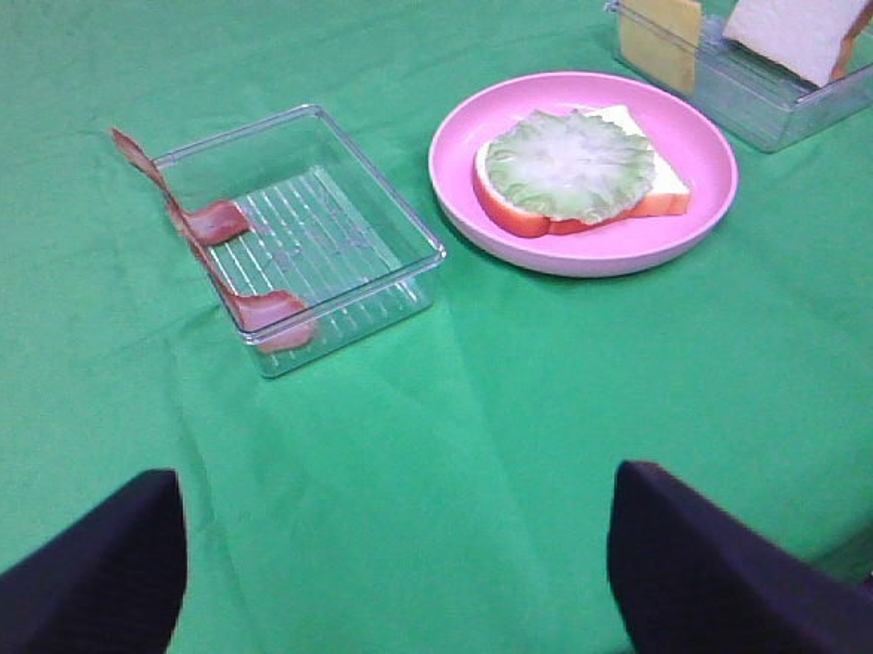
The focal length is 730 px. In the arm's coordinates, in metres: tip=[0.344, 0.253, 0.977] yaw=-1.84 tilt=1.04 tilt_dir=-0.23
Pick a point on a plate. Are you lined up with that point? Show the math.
Plate: pixel (637, 244)
Where the gripper would land if lowered straight down: below the image
Offset right in the image ≈ 0.155 m
Offset up in the image ≈ 0.301 m
Image right, in the arm's axes = (cos(yaw), sin(yaw)) = (cos(-1.84), sin(-1.84)) = (-0.266, -0.964)
Image up, in the arm's axes = (-sin(yaw), cos(yaw)) = (0.964, -0.266)
Move = offset right × image right + offset up × image up = 0.155 × (-0.266, -0.964) + 0.301 × (0.964, -0.266) = (0.249, -0.229) m
Target = tip + move = (0.344, 0.253) + (0.249, -0.229) = (0.593, 0.024) m
Distance to move = √(0.249² + (-0.229)²) = 0.338 m
Lined up (within 0.02 m)? 0.338 ≥ 0.02, so no
